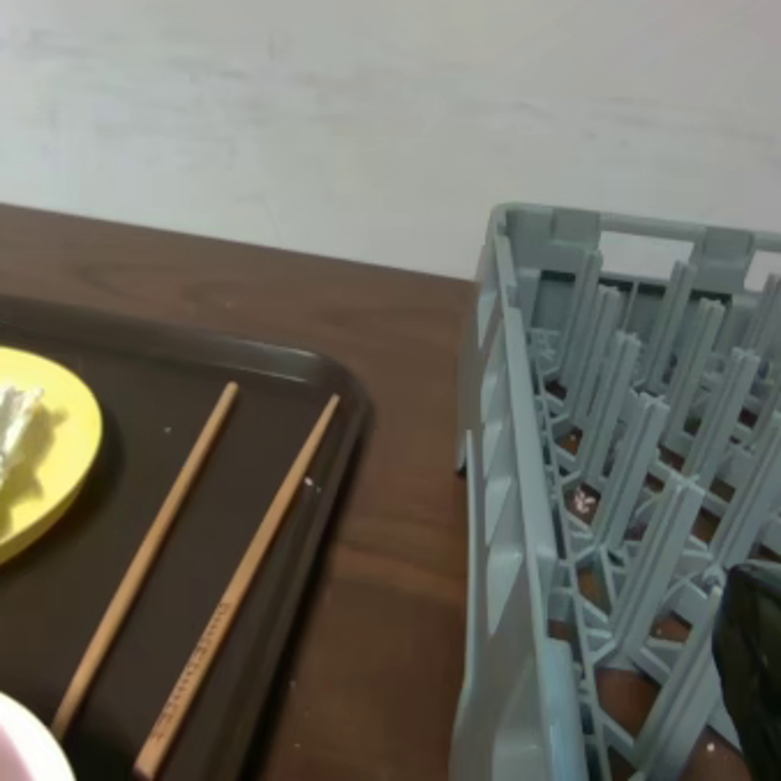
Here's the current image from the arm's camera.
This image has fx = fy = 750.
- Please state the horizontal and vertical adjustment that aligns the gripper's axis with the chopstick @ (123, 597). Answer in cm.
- It's 8.4 cm left and 14.0 cm down.
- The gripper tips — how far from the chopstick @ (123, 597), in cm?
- 23.1 cm, roughly.
